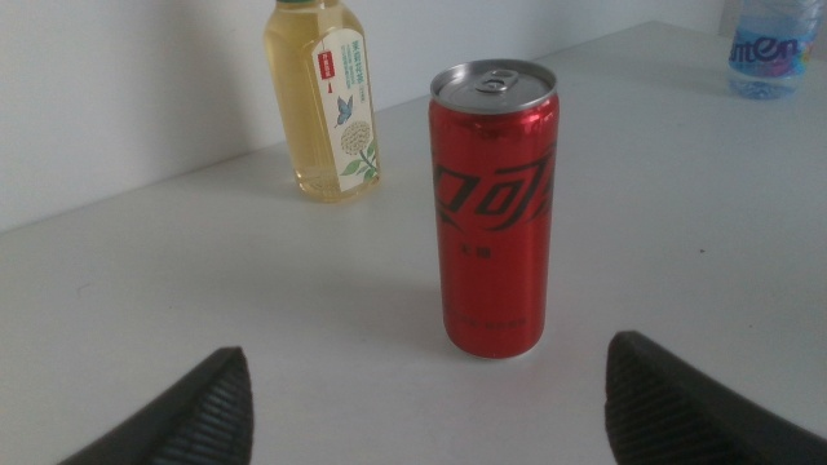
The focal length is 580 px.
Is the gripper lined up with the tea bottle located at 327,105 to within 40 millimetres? No
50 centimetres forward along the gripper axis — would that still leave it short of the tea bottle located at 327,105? No
